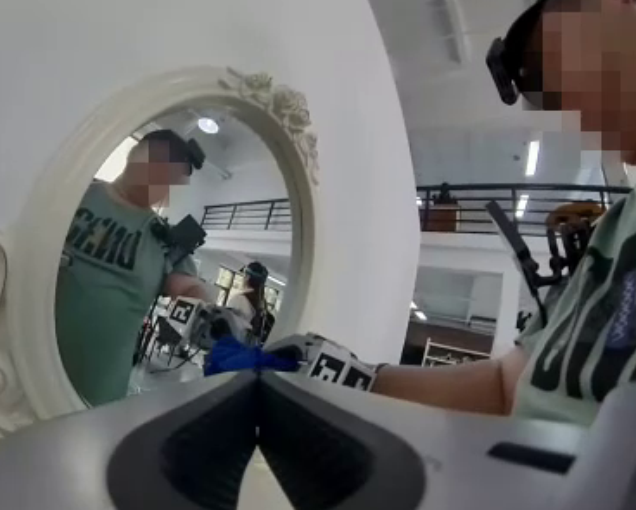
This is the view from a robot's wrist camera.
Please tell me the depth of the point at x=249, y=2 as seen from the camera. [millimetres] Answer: approx. 389 mm
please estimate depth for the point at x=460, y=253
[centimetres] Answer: approx. 367.5 cm
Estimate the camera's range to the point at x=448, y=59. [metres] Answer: approx. 3.964 m
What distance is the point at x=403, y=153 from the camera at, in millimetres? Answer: approx. 1448 mm
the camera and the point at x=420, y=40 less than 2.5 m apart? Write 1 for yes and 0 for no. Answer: 0
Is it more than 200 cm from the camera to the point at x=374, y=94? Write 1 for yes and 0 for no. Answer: 0
